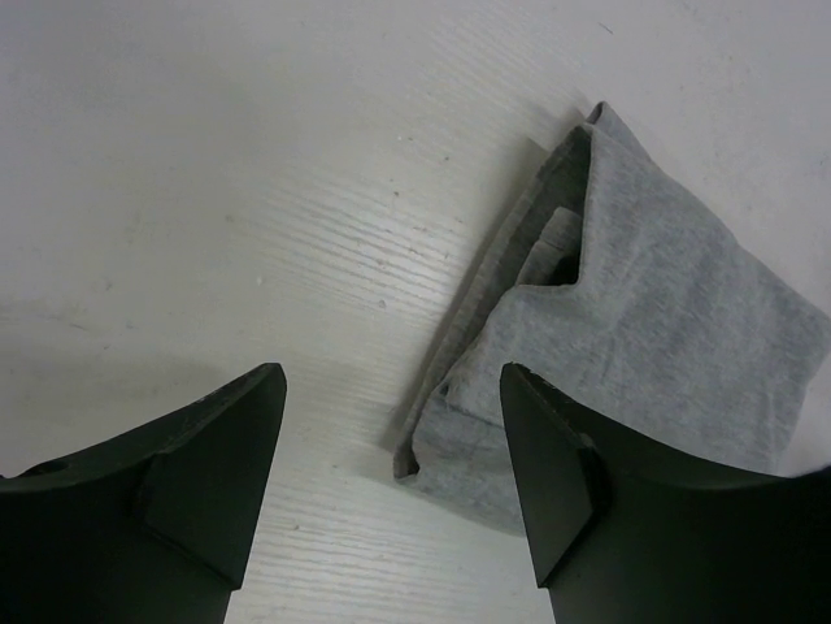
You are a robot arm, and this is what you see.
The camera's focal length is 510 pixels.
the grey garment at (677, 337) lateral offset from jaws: right: 5.5 in
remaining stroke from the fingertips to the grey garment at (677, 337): 2.7 in
